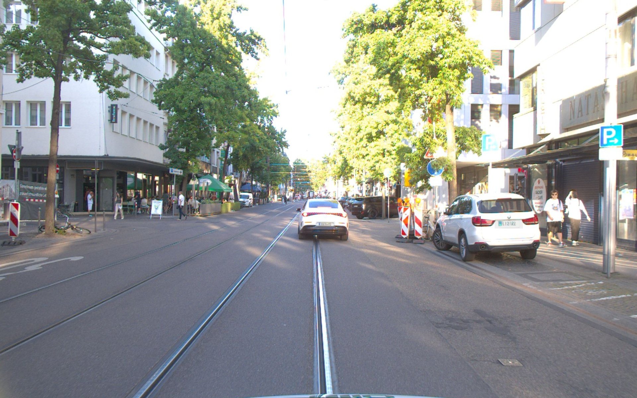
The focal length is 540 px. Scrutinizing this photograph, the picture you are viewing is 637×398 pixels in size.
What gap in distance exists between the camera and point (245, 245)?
16.9m

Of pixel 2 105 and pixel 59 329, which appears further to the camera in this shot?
pixel 2 105

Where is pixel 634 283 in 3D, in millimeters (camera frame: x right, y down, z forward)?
(5829, 1564, 10037)

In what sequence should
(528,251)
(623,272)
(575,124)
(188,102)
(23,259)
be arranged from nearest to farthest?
1. (623,272)
2. (23,259)
3. (528,251)
4. (575,124)
5. (188,102)

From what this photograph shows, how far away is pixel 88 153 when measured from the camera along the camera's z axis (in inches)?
1390

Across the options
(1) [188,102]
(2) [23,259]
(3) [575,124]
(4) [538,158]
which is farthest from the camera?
(1) [188,102]

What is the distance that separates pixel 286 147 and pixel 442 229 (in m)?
55.8

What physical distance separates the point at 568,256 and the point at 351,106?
90.7 ft

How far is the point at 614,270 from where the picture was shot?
37.1 ft

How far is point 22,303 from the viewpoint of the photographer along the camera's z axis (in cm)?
765

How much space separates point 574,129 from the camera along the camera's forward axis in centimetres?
1864

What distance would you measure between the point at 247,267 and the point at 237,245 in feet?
17.5

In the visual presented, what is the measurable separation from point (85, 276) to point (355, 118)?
31536mm

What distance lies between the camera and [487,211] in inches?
538

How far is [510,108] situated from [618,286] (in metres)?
27.3

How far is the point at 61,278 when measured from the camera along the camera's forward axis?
1002 centimetres

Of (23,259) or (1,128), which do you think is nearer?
(23,259)

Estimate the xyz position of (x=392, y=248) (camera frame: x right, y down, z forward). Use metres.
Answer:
(2.16, 1.59, 16.85)

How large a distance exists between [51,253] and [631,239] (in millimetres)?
16537

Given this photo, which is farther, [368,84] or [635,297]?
[368,84]

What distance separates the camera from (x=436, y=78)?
22191 millimetres

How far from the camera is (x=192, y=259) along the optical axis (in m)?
13.1

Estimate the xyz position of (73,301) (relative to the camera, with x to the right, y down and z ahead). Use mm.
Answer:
(-3663, 1479, 7833)
